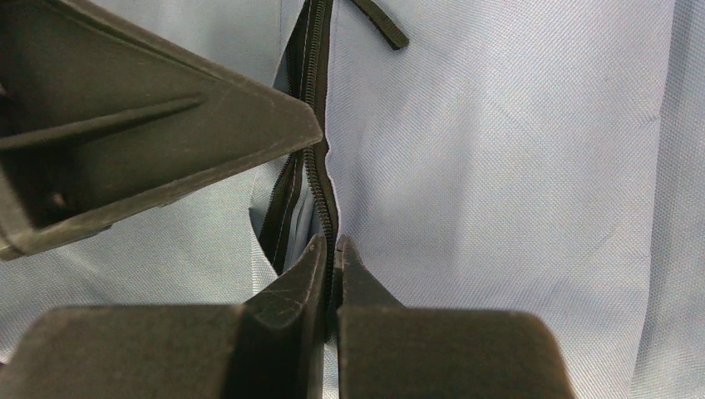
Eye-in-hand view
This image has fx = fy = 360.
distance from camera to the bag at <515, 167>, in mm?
About 171 mm.
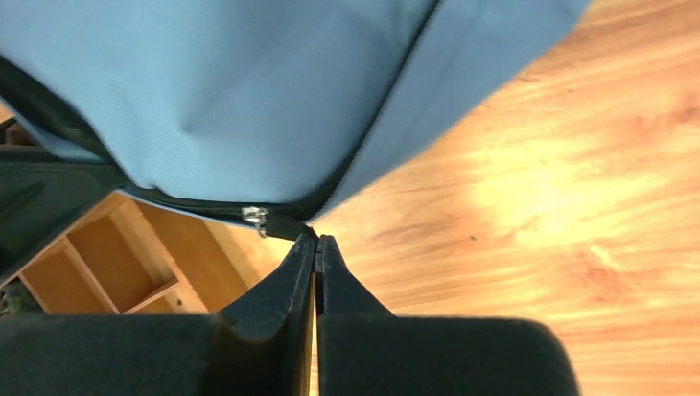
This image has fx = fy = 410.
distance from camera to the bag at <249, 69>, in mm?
About 162 mm.
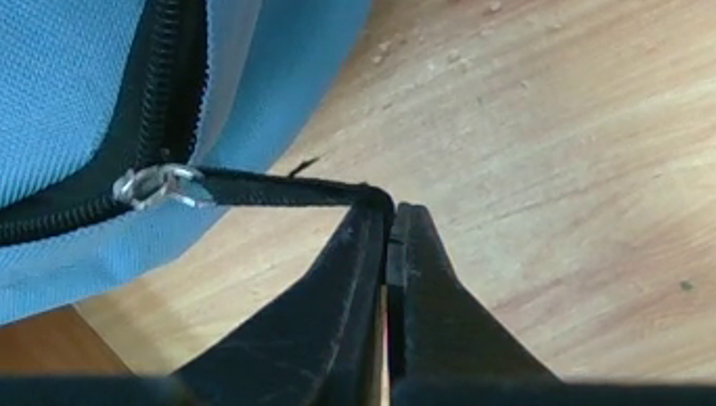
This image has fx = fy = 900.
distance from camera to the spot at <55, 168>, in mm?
About 167 mm.
